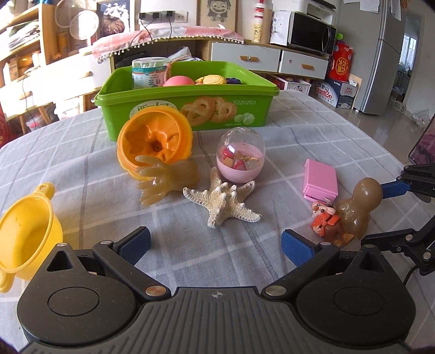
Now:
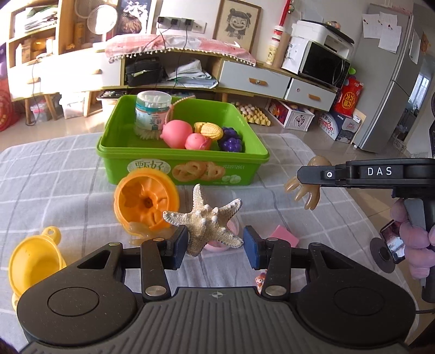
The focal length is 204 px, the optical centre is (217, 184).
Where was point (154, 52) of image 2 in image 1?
[141, 45]
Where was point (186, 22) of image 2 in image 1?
[167, 14]
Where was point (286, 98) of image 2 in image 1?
[280, 71]
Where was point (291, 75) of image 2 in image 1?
[281, 47]
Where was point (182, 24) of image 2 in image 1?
[164, 16]
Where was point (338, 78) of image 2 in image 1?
[327, 44]
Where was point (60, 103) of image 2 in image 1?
[55, 113]
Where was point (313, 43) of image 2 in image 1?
[295, 14]
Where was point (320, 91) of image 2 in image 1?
[312, 59]
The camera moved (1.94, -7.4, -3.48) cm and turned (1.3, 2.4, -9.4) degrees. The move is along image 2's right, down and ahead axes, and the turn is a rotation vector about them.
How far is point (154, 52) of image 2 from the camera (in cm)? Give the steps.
Same point in image 1: (141, 45)
Lens distortion: too large to triangulate
Estimated depth ≈ 85.6 cm
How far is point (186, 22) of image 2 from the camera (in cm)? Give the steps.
Same point in image 1: (167, 14)
Lens distortion: too large to triangulate
Estimated depth ≈ 95.9 cm
